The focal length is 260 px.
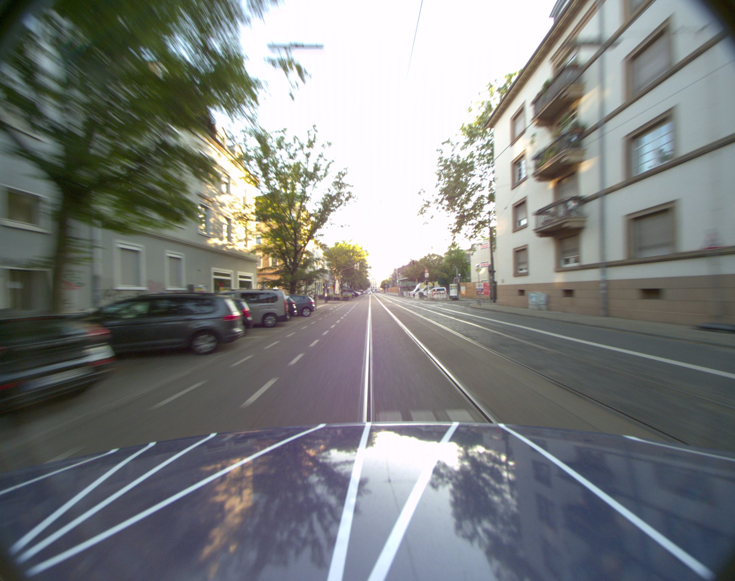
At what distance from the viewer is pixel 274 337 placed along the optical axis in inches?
410

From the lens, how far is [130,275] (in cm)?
1162

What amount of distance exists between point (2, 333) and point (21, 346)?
235 mm

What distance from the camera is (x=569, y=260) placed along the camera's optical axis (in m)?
14.7

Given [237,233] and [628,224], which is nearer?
[628,224]

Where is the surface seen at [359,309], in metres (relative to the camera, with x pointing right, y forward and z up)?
(-0.87, 23.26, -1.49)

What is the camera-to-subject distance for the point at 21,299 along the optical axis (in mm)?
8174

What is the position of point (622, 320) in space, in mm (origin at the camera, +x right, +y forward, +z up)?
(10502, 10679, -1142)

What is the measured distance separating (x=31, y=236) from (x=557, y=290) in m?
22.2

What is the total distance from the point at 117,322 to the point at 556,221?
58.8 ft

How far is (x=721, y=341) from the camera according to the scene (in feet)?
22.5

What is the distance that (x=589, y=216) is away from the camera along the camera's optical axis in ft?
40.0

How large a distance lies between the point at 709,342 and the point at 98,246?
20.1 metres

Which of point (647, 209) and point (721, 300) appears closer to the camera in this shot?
point (721, 300)

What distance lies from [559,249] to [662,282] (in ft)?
17.9

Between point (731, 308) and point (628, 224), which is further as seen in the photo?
point (628, 224)

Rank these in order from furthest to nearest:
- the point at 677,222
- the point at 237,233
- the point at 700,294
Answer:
the point at 237,233 > the point at 677,222 > the point at 700,294

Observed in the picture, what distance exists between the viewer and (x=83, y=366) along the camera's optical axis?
3733mm

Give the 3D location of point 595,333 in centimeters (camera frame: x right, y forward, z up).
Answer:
(788, 899, -139)

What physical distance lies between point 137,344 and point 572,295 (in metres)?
18.2

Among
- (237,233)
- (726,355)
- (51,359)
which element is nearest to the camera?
(51,359)

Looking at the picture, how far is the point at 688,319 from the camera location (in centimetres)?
852

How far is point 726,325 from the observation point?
7594mm
